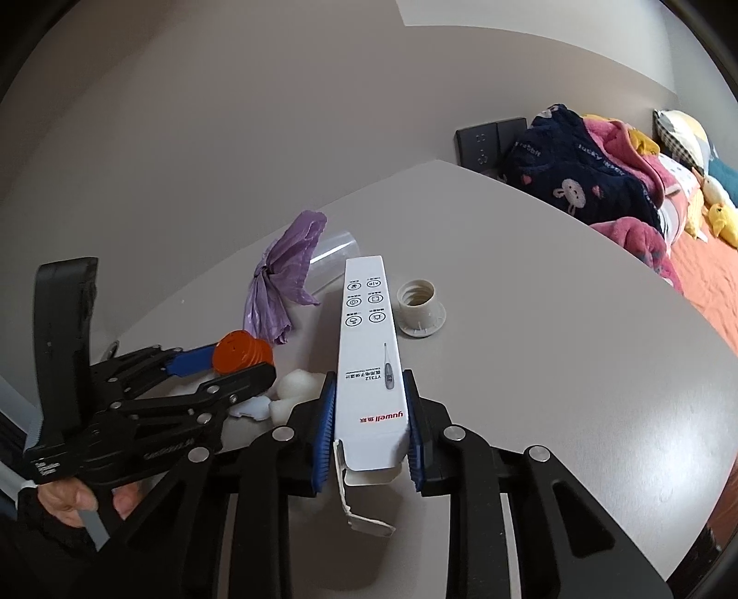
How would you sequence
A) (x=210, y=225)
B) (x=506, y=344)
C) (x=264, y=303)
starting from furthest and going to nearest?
(x=210, y=225), (x=264, y=303), (x=506, y=344)

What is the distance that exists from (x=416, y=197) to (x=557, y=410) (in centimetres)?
26.5

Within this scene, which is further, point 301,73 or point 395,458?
point 301,73

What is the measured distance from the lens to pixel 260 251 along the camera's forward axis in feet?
1.056

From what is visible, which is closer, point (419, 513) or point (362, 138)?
point (419, 513)

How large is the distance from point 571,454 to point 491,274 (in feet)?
0.452

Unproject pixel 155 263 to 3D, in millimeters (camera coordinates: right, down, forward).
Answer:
(-283, -63, 292)

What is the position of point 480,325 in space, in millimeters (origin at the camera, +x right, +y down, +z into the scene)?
(71, 9, 172)

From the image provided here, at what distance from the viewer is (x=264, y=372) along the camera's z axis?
0.165 metres

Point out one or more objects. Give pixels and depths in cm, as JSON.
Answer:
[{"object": "white box", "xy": [369, 369], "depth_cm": 10.9}]

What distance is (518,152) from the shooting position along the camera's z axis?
359 millimetres

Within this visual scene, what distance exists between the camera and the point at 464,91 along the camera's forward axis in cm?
31.4

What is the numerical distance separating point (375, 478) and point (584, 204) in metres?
0.409

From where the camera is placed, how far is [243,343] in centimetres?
17.4

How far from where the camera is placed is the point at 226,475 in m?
0.061

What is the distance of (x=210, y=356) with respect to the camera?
19.0 cm

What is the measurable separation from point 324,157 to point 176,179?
184mm

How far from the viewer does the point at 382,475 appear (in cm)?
8.0
